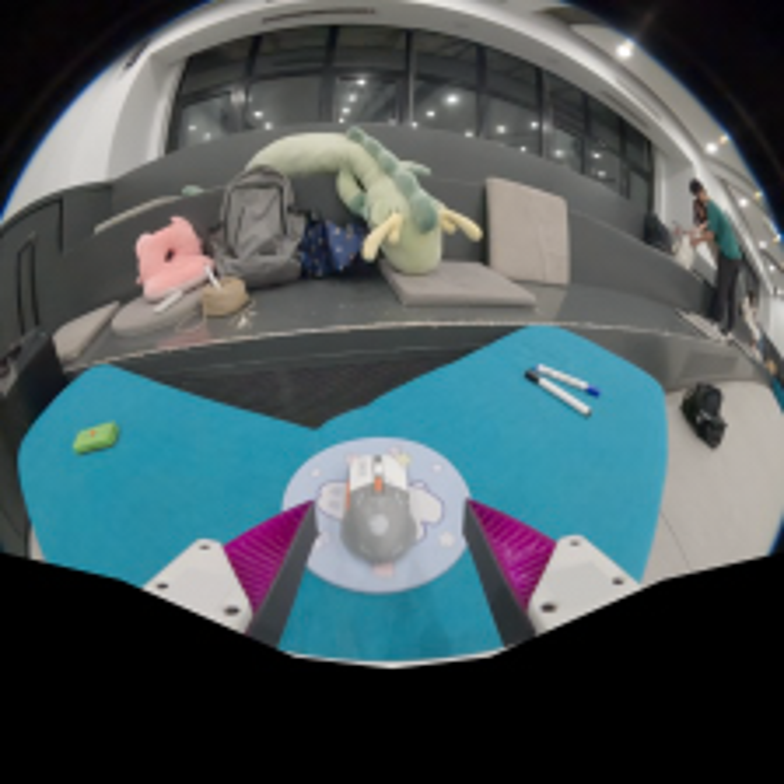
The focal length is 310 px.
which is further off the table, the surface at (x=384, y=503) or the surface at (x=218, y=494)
It's the surface at (x=384, y=503).
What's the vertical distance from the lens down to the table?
It's 279 mm up.
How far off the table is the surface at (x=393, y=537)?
It's 37 mm up.
